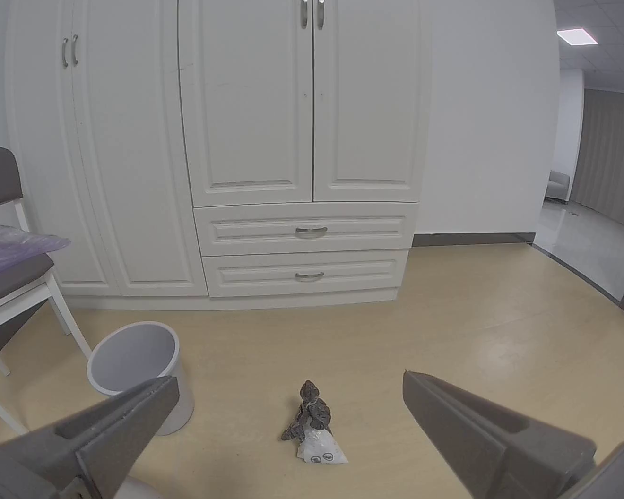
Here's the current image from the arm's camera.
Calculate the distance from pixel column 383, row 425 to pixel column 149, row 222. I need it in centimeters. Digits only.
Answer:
96.8
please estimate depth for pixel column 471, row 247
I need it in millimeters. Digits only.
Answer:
1633
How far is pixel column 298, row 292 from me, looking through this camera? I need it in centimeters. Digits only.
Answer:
96.4
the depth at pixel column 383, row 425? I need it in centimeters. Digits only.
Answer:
55.5
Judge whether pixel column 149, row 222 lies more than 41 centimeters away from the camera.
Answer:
yes
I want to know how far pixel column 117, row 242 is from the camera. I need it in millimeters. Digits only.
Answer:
749
